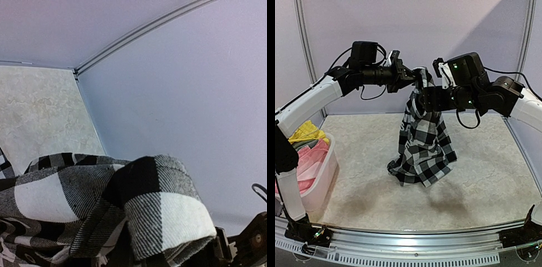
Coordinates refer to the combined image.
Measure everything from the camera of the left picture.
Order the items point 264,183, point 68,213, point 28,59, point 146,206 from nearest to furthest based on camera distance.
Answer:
point 146,206
point 68,213
point 28,59
point 264,183

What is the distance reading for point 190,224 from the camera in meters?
0.074

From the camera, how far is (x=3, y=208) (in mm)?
116

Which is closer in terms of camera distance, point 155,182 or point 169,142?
point 155,182

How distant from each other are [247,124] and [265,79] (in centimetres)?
17.2

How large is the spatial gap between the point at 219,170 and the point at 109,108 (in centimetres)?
49.7

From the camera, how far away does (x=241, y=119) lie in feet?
1.908

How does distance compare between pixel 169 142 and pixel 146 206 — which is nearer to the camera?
pixel 146 206

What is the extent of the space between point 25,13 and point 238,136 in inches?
28.89

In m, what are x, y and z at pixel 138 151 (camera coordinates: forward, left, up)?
(0.755, -0.021, -0.072)

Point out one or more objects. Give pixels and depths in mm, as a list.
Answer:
- shirt [143,211]: 75 mm

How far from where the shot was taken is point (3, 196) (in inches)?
4.66

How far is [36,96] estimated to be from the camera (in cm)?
53.0

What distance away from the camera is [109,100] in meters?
0.768

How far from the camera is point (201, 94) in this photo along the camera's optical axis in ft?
2.047

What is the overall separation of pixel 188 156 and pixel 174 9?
548 mm

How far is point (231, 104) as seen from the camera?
0.587 metres

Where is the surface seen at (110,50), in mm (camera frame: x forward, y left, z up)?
(710, 94, 335)
